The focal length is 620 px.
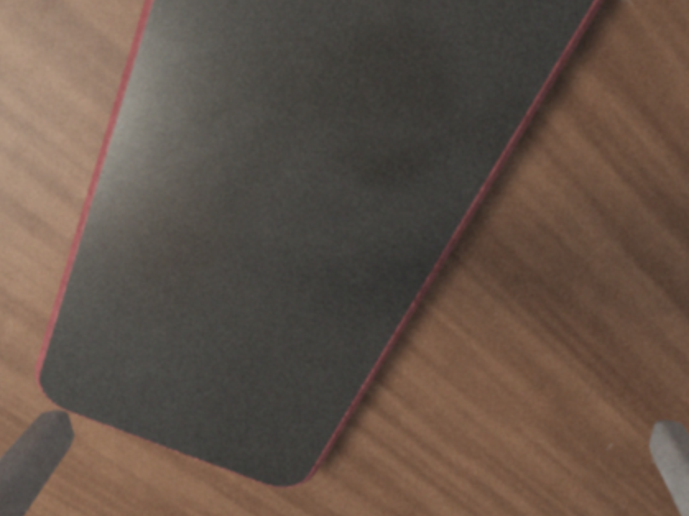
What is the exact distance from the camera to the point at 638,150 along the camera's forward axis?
128 mm

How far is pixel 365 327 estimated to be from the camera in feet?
0.47

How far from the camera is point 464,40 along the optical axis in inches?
4.51

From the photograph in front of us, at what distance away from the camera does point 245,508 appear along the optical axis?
0.18 m

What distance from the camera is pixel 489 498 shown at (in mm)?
174

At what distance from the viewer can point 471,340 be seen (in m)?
0.15

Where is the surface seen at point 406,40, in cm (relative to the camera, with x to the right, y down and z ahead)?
(1.2, -4.1, 11.5)

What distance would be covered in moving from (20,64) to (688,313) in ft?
0.52

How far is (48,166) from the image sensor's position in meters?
0.14

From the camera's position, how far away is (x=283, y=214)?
0.436 feet

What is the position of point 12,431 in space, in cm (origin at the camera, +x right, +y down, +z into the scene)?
(-9.1, 4.8, 17.6)
